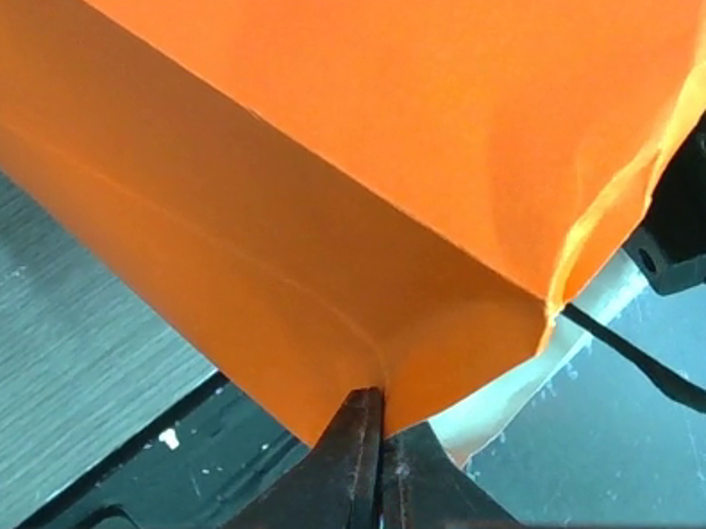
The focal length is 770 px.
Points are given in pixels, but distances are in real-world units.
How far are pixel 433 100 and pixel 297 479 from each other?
0.173 ft

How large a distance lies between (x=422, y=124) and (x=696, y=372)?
0.481m

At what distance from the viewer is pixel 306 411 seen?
0.149 meters

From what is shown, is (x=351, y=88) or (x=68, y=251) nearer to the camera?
(x=351, y=88)

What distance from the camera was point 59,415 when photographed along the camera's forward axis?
31.4cm

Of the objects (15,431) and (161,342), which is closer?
(15,431)

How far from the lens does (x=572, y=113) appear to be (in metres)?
0.100

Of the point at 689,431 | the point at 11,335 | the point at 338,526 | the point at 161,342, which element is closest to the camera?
the point at 338,526

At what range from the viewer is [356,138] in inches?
4.18

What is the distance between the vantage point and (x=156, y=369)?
0.332 metres

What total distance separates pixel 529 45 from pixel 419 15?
0.052 ft

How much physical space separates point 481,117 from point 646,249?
97 mm

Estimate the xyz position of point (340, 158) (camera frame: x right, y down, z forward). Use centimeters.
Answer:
(-0.2, -1.4, 10.6)

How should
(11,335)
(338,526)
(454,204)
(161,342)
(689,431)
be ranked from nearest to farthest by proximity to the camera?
1. (338,526)
2. (454,204)
3. (11,335)
4. (161,342)
5. (689,431)

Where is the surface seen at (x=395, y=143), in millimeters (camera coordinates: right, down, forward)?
(6, -16, 105)

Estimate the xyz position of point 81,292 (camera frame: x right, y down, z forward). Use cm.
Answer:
(-10.8, 1.1, 31.3)

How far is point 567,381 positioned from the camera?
456 millimetres

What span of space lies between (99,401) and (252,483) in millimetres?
83

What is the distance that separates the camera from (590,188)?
0.097 metres

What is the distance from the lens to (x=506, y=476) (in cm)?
44.0

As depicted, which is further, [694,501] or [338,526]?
[694,501]

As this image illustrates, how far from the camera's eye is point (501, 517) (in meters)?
0.083
